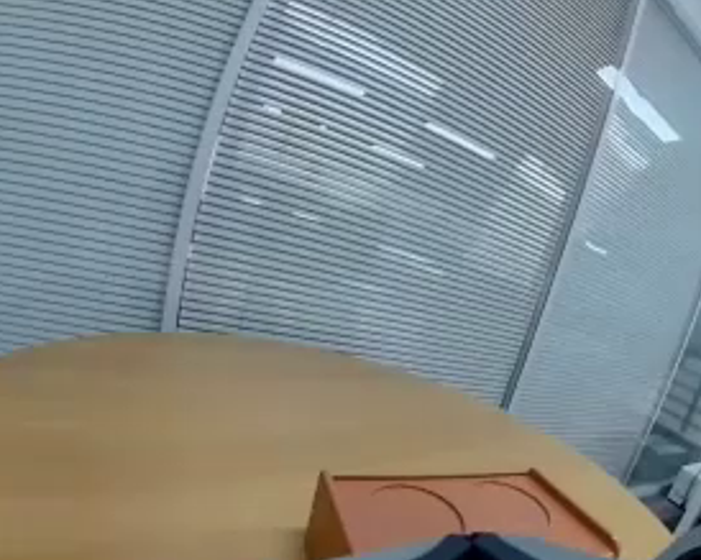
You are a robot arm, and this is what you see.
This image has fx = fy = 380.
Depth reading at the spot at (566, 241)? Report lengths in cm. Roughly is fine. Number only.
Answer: 121
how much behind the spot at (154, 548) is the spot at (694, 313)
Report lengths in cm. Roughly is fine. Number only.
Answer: 124
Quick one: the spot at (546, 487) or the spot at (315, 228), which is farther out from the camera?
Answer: spot at (315, 228)
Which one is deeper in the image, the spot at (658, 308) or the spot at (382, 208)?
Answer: spot at (658, 308)
